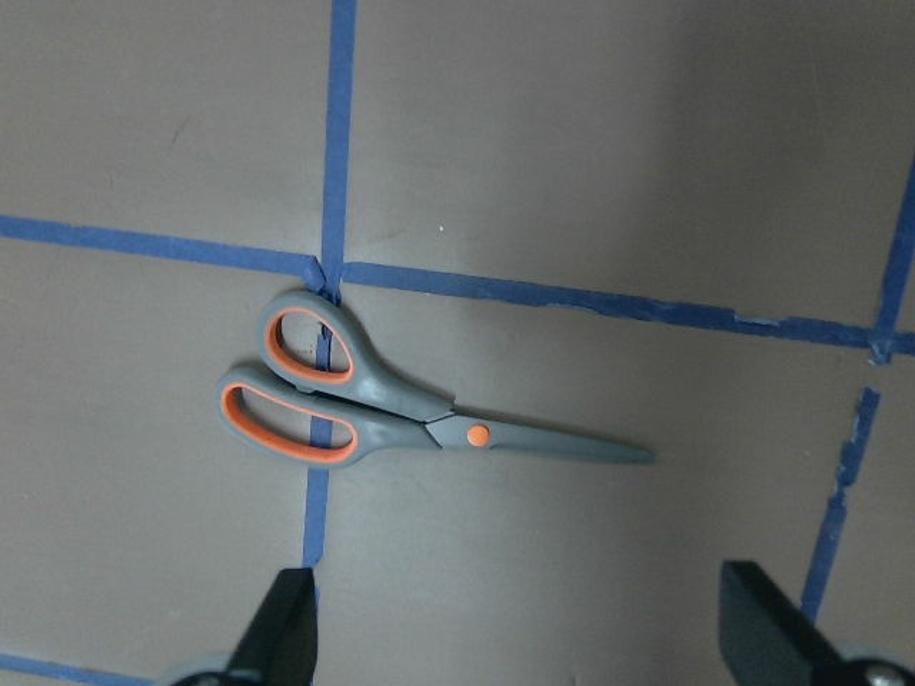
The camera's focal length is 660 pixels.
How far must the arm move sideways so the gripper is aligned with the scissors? left 47 mm
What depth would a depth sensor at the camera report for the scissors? 292 mm
